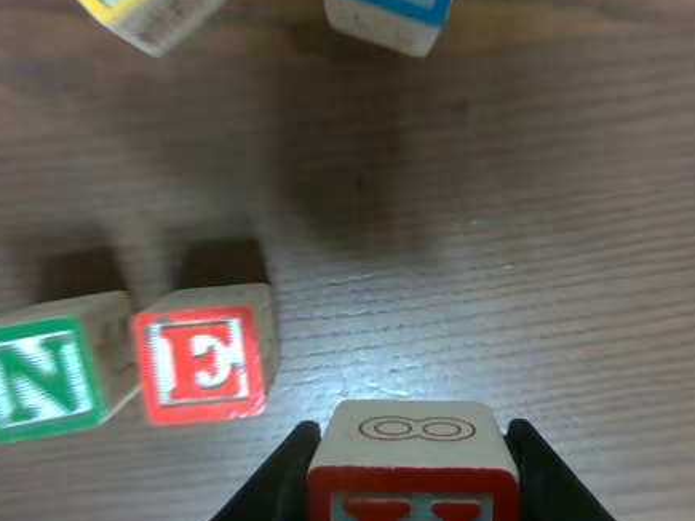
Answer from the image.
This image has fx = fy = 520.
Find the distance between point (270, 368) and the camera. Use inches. 5.9
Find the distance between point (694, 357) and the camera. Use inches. 6.5
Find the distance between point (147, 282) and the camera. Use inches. 6.5
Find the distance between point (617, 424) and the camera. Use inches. 6.7
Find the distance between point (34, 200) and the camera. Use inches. 6.4
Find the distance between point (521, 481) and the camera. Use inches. 2.7
